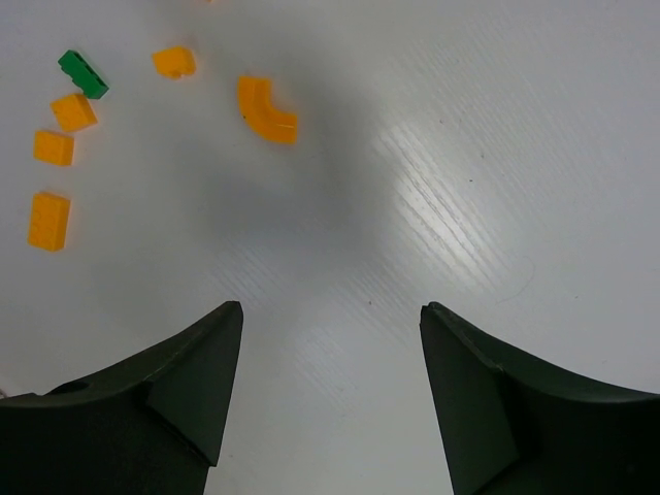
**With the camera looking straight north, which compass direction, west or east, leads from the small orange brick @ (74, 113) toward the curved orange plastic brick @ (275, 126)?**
east

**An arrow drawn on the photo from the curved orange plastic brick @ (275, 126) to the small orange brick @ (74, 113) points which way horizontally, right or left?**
left

